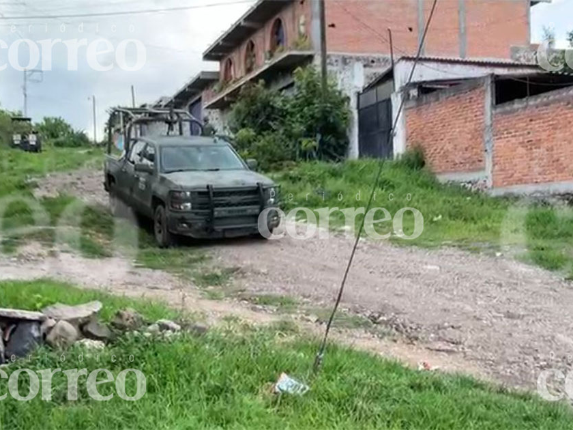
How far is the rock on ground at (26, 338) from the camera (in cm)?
447.7
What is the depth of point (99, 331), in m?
4.70
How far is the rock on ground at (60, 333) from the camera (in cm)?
455.1
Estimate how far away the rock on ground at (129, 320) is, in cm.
483.2
